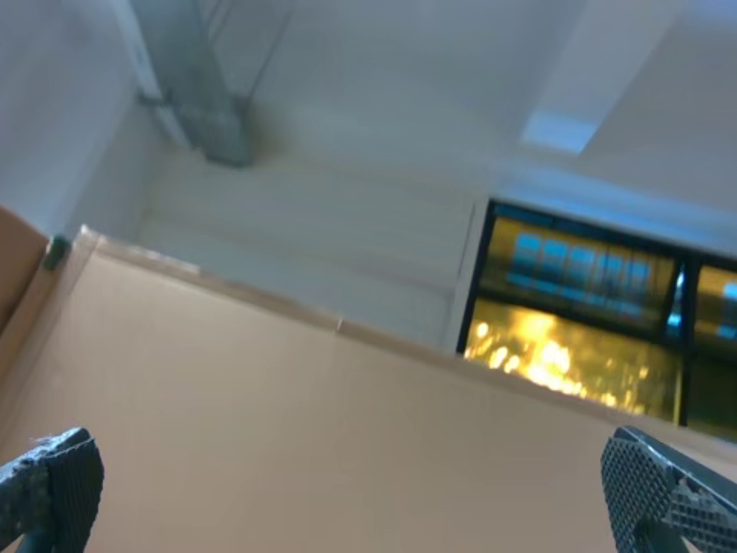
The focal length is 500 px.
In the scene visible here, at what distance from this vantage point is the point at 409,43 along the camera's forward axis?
225.0 cm

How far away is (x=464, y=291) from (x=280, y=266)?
961 millimetres

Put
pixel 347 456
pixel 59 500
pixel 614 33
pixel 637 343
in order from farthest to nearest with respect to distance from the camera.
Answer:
1. pixel 637 343
2. pixel 614 33
3. pixel 347 456
4. pixel 59 500

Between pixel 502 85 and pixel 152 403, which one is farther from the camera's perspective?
pixel 502 85

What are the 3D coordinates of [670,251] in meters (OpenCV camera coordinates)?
(1.681, -0.141, 2.799)

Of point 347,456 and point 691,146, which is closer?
point 347,456

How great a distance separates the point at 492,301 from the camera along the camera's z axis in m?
2.655

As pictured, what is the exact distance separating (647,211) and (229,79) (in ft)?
7.467

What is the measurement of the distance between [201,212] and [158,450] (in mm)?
2050

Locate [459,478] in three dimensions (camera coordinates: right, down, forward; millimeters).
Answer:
(151, 336, 829)

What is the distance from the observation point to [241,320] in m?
0.889

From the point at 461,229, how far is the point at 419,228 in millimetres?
225

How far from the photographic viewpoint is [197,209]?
2682 mm

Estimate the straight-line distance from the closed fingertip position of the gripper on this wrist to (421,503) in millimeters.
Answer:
797

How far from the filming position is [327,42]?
2.361m

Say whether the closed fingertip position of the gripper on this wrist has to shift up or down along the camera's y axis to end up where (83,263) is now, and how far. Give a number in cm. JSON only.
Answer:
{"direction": "up", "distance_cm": 5.8}

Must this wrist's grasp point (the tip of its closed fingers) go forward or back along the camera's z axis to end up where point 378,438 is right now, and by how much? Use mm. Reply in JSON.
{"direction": "forward", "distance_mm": 745}

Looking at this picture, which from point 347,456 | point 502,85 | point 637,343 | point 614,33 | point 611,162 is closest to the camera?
point 347,456

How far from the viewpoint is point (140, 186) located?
2633mm

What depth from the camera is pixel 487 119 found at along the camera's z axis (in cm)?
243.9

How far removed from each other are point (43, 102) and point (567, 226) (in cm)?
277.2

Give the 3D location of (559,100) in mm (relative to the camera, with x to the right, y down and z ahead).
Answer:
(802, -739, 2106)

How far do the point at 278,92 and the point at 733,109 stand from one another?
207.6 centimetres

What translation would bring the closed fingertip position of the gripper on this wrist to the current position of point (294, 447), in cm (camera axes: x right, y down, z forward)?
(-12.1, 25.1, 73.0)

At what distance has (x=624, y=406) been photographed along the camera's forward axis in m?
2.531

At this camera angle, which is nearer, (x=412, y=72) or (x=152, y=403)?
(x=152, y=403)

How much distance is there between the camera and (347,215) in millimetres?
2693
